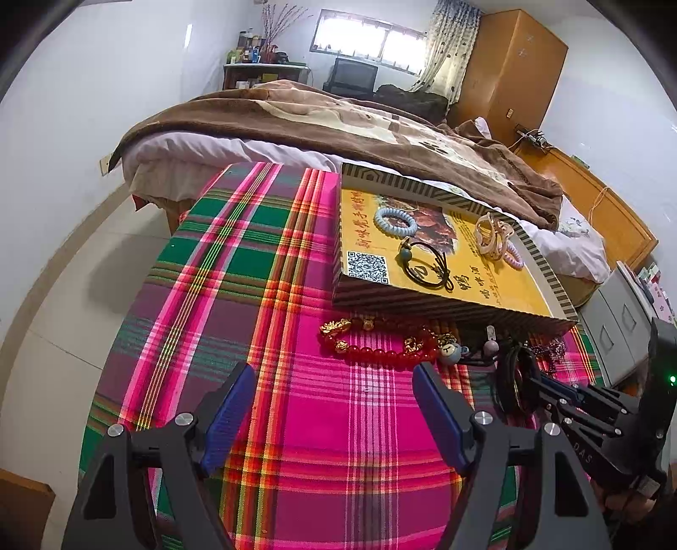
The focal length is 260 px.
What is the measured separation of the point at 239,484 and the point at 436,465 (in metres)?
0.123

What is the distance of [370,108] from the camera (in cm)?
127.0

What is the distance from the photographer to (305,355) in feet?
0.567

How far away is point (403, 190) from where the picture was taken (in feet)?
1.164

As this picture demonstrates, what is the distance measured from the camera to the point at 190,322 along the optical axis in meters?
0.166

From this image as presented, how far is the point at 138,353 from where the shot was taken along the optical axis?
0.456 feet

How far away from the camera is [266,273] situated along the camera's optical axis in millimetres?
213

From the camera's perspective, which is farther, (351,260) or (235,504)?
(351,260)

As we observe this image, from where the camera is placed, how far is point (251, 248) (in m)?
0.229

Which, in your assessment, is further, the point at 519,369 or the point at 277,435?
the point at 519,369

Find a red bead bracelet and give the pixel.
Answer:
[376, 350]

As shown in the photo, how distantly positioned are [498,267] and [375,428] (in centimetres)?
27.8

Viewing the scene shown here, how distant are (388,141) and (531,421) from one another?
887 millimetres

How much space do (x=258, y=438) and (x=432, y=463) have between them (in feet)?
0.367

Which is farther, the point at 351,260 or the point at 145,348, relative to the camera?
the point at 351,260

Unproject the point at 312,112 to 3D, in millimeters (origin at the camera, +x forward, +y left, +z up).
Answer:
(735, 80, 634)

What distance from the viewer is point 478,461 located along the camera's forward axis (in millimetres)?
54

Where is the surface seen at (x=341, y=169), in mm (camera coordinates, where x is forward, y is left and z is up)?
(332, -8, 177)

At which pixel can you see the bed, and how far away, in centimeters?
(296, 119), 68.0 centimeters

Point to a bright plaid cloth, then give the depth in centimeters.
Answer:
(339, 422), 14.7 centimeters
